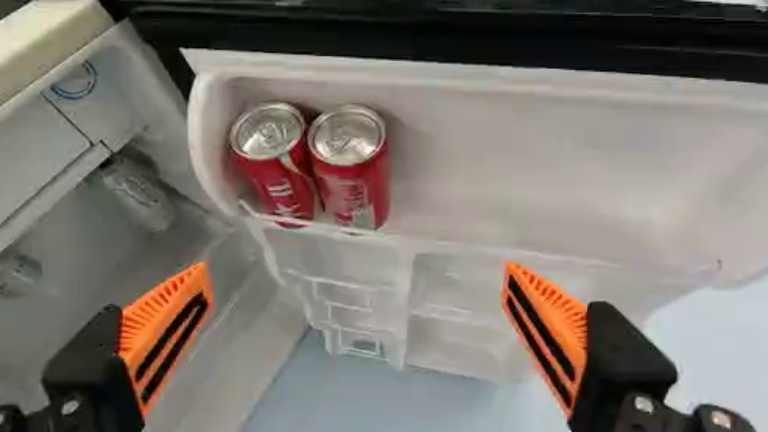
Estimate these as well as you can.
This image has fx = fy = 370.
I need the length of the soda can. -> Approx. 9.3 centimeters.
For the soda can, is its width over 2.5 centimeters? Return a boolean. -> True
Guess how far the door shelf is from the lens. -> Approx. 27.1 centimeters.
